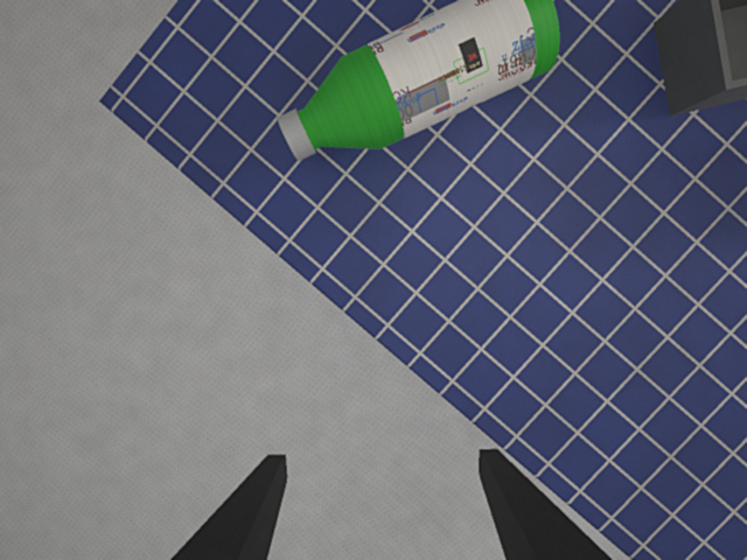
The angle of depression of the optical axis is 86 degrees.
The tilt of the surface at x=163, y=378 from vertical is 90 degrees.
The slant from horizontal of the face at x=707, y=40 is 90 degrees.
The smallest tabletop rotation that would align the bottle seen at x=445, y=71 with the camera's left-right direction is 24 degrees.
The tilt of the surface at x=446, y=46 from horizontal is 0 degrees.
